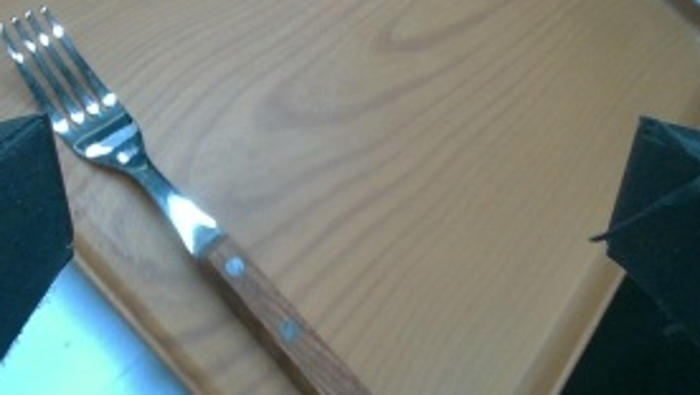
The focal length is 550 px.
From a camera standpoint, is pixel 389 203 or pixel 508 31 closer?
pixel 389 203

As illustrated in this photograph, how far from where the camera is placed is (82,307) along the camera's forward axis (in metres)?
0.168

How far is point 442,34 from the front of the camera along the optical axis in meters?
0.278

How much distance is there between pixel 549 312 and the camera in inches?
9.10

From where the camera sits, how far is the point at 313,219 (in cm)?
20.8

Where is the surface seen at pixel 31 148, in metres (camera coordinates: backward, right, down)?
(-0.075, -0.045, -0.007)

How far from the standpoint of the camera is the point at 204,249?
0.178 m

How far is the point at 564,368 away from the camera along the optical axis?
0.211 meters

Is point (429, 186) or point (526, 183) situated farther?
point (526, 183)

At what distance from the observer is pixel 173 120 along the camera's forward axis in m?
0.204

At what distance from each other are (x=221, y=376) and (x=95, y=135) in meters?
0.093

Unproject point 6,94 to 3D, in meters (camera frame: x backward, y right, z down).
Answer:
(-0.183, -0.121, -0.036)

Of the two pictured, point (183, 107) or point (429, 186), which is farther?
point (429, 186)

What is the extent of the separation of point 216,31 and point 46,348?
13.9 centimetres

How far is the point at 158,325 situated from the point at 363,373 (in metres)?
0.071

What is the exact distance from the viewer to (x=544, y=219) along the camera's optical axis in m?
0.252

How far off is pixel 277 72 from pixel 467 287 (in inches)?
4.62

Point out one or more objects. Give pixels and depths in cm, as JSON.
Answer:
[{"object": "fork", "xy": [196, 226], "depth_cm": 18.1}]
